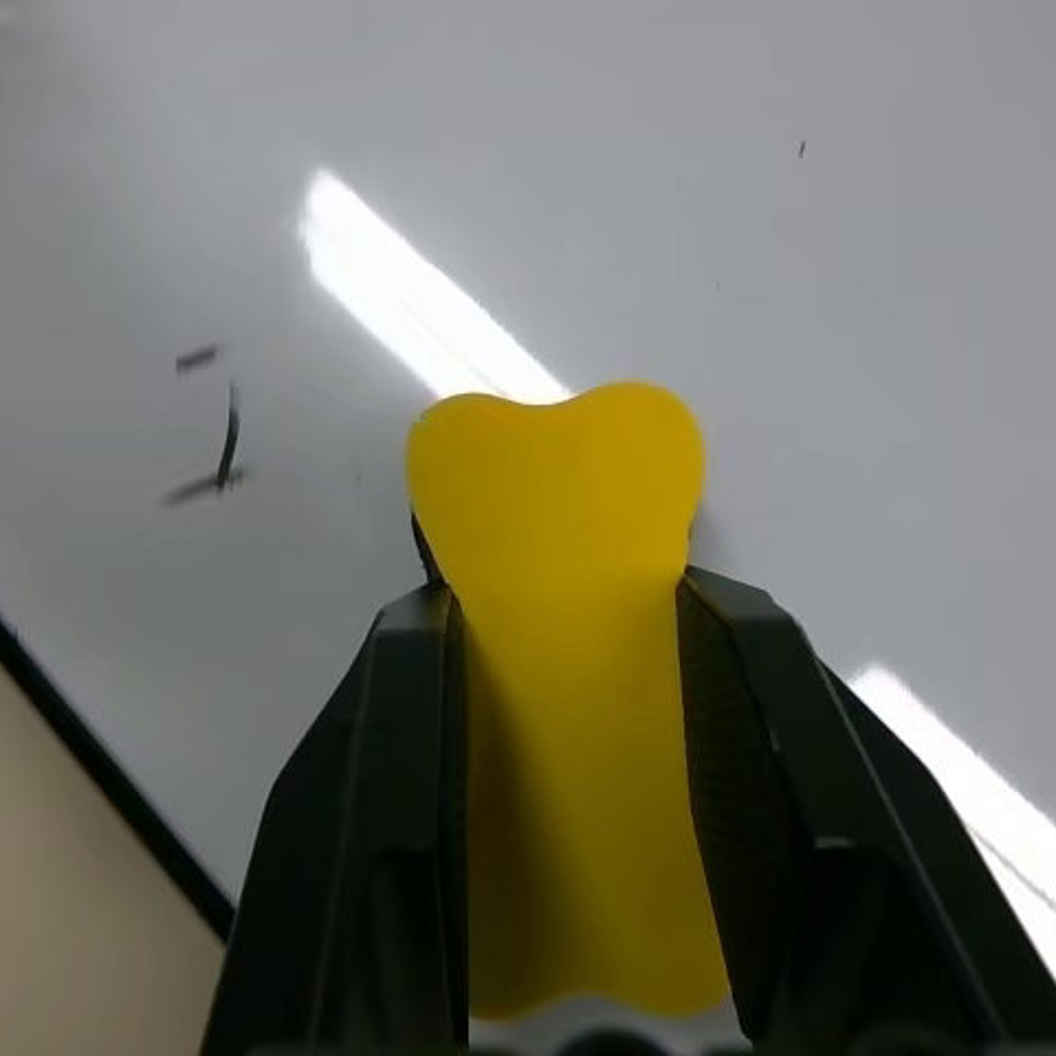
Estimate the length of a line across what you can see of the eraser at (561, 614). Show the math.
Actual size ≈ 6.3 cm
Edges: (552, 404), (579, 991)
Size in the image = √((579 − 552)² + (991 − 404)²) = 588 px
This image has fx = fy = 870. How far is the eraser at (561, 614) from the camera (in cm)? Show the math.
Distance from the camera = focal length × actual size ÷ size in the image = 870 × 6.3 ÷ 588 = 9.3 cm
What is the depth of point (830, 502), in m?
0.13
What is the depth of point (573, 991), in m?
0.09
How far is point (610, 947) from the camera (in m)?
0.09
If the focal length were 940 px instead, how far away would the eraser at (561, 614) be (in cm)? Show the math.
Distance from the camera = focal length × actual size ÷ size in the image = 940 × 6.3 ÷ 588 = 10.1 cm
